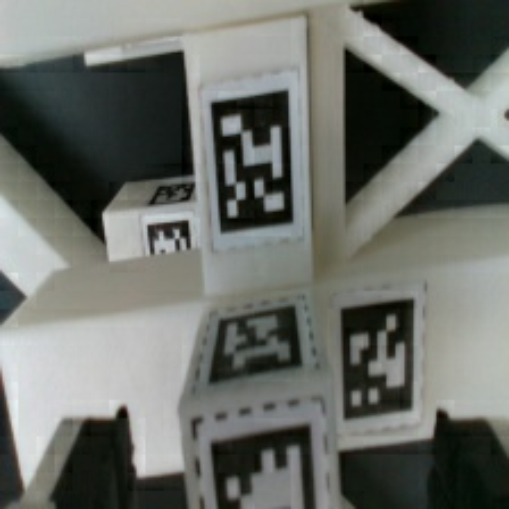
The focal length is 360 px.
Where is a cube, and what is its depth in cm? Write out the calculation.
Position in the image: (257, 407)
Opposite edges: (180, 411), (332, 399)
Apparent size = √((332 - 180)² + (411 - 399)²) = 152 px
True size ≈ 3.0 cm
Distance from the camera = focal length · true size / apparent size = 360 · 3.0 / 152 = 7.1 cm
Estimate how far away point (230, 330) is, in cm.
9.0
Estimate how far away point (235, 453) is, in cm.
7.2
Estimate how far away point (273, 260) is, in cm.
10.0
